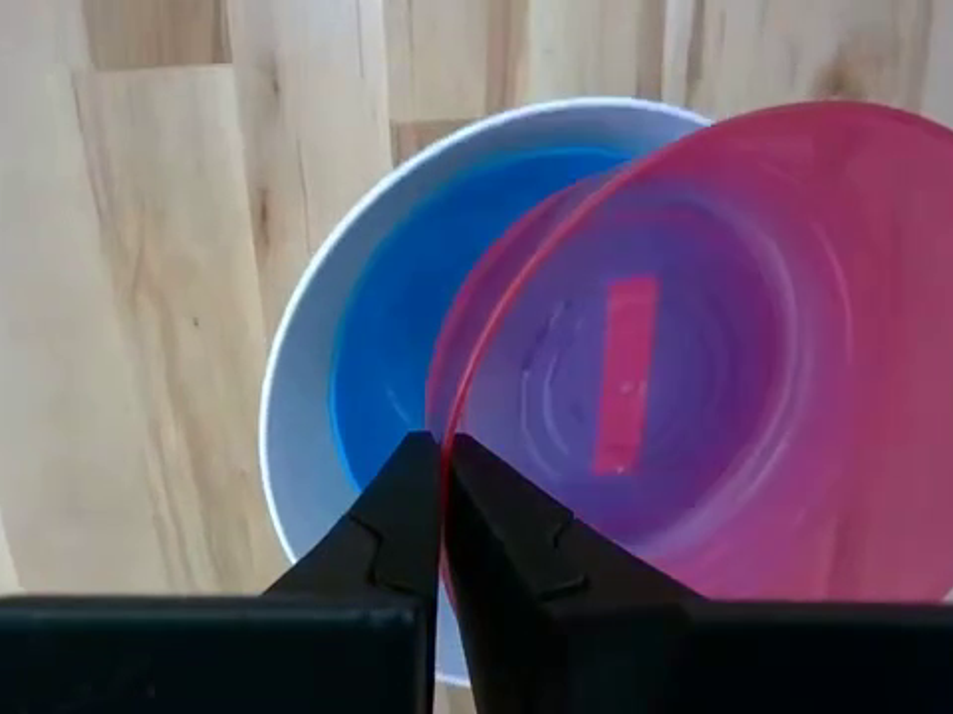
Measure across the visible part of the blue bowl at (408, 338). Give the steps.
Real span ≈ 10.8 cm
Edge pixels: (259, 456), (593, 97)
Span in pixels = sqrt((593 - 259)^2 + (456 - 97)^2) = 490 px
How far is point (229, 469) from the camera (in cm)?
21.1
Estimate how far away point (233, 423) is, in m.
0.208
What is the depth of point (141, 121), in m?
0.181
